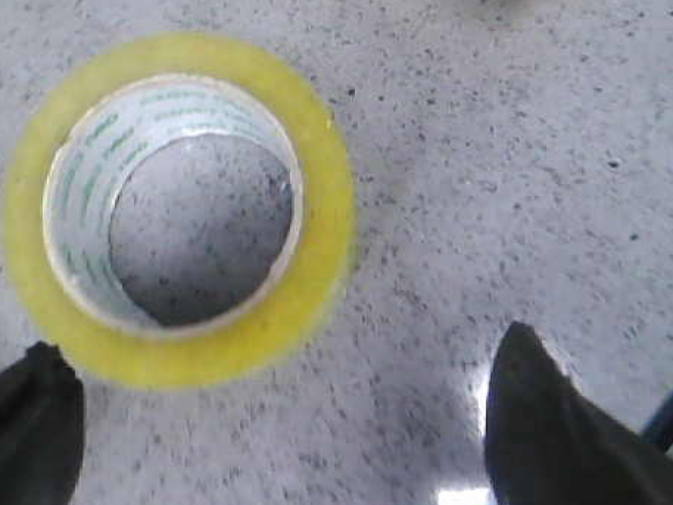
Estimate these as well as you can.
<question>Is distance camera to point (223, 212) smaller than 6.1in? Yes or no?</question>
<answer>No.</answer>
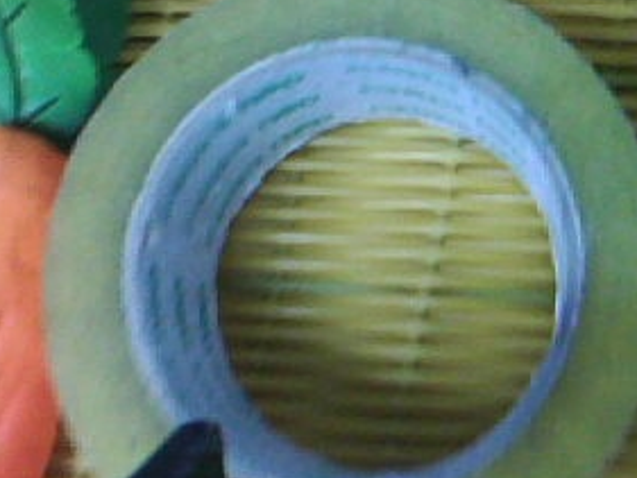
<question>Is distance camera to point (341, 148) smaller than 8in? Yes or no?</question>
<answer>No.</answer>
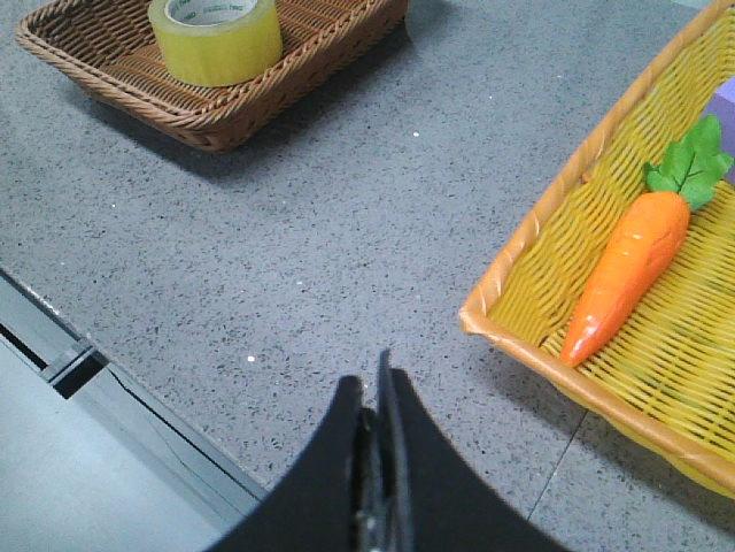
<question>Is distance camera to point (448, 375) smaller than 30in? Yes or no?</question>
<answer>Yes.</answer>
